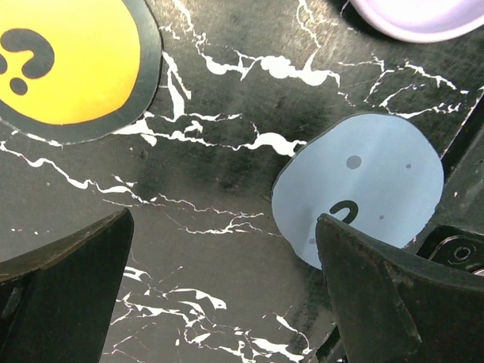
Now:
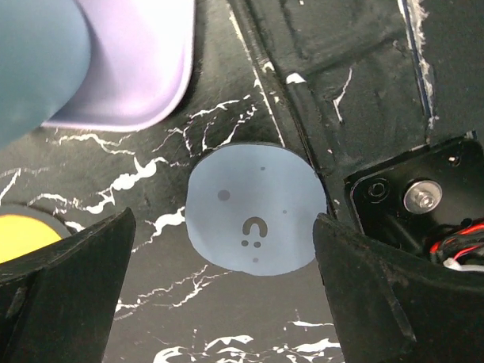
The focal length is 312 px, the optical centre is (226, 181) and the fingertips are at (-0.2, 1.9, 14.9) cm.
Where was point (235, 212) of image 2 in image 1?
[346, 186]
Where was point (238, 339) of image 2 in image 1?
[213, 301]
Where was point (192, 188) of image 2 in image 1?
[335, 131]
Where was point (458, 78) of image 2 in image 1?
out of view
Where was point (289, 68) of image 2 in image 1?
out of view
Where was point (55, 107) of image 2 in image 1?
out of view
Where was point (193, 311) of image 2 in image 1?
[200, 247]
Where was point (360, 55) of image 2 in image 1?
out of view
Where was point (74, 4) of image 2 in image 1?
out of view
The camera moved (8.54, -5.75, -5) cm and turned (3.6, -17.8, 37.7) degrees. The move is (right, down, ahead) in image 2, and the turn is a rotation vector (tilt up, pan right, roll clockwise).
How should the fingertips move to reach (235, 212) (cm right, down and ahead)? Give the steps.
Same point in image 1: (346, 186)
Lens distortion: small
With the camera's turn undone = (346, 186) rotated by (-3.6, 17.8, -37.7) degrees = (447, 84)
Shift in x = 447 − 235 = 212 px
Pixels from centre = 447 − 226 = 221 px
Depth = (focal length × move right − pixels from centre × move ahead) ÷ shift = (312 × 8.54 − 221 × (-5)) ÷ 212 = (2664.48 − (-1105)) ÷ 212 = 3769.48 ÷ 212 = 17.8 cm
Right of the camera = (x − centre x) × depth ÷ focal length = (235 − 226) × 17.8 ÷ 312 = 0.5 cm
Down from the camera = (y − centre y) × depth ÷ focal length = (212 − 181) × 17.8 ÷ 312 = 1.8 cm
From the fingertips = (right, down, depth) − fingertips = (0.5, 1.8, 17.8) − (-0.2, 1.9, 14.9) = (0.7, -0.1, 2.9) cm
Would closing now pinch that exact spot? no
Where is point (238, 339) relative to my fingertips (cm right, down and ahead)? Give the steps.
Same point in image 1: (213, 301)
Lens distortion: small
With the camera's turn undone = (213, 301) rotated by (-3.6, 17.8, -37.7) degrees = (399, 281)
Shift in x = 399 − 238 = 161 px
Pixels from centre = 399 − 226 = 173 px
Depth = (focal length × move right − pixels from centre × move ahead) ÷ shift = (312 × 8.54 − 173 × (-5)) ÷ 161 = (2664.48 − (-865)) ÷ 161 = 3529.48 ÷ 161 = 21.9 cm
Right of the camera = (x − centre x) × depth ÷ focal length = (238 − 226) × 21.9 ÷ 312 = 0.8 cm
Down from the camera = (y − centre y) × depth ÷ focal length = (339 − 181) × 21.9 ÷ 312 = 11.1 cm
From the fingertips = (right, down, depth) − fingertips = (0.8, 11.1, 21.9) − (-0.2, 1.9, 14.9) = (1.0, 9.2, 7.0) cm
Would closing now pinch that exact spot? no
